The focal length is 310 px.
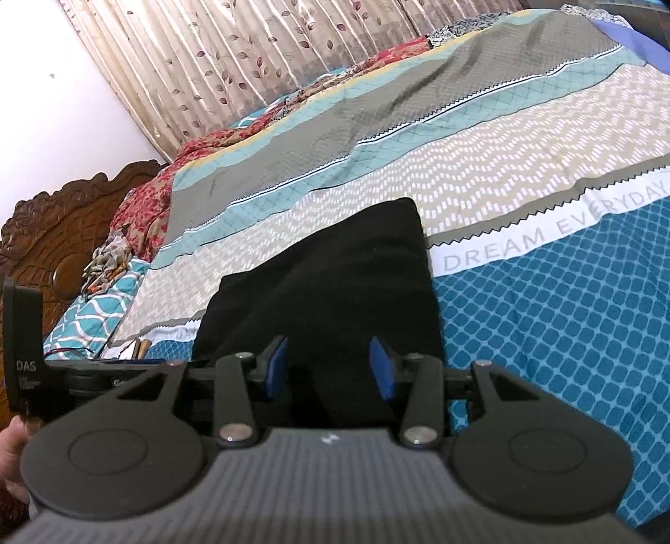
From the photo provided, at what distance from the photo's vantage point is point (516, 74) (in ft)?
1.336

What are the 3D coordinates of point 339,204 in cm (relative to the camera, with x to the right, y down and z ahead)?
(1.7, -10.7, 49.7)

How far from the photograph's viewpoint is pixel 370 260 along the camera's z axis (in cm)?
21.4

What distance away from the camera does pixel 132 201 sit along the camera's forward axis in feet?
3.538

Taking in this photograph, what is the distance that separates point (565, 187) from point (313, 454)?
0.298 m

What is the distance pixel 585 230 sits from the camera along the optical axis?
178mm

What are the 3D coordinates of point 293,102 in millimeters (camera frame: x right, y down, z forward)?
(-129, -605, 1013)

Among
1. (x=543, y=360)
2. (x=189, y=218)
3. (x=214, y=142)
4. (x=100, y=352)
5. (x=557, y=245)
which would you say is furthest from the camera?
(x=214, y=142)

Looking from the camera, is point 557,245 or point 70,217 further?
point 70,217

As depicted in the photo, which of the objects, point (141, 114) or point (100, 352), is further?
point (141, 114)

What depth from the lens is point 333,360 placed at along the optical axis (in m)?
0.153

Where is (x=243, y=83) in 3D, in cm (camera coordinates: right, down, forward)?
(-38.2, -83.6, 118.6)

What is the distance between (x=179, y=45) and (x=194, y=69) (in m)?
0.165

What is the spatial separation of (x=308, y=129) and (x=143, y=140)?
1248 millimetres

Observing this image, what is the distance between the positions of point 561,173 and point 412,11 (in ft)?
3.734

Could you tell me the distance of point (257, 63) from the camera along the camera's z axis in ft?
3.654

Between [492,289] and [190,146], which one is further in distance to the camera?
[190,146]

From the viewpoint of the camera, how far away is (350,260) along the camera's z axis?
22.1 cm

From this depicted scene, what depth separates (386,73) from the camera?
64.8 centimetres

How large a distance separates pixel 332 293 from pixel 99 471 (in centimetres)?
17.2

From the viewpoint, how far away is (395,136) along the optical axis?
0.529 meters

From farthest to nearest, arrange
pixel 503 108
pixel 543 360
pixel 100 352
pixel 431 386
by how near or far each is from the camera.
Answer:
1. pixel 100 352
2. pixel 503 108
3. pixel 543 360
4. pixel 431 386

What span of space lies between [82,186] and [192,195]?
2.248ft
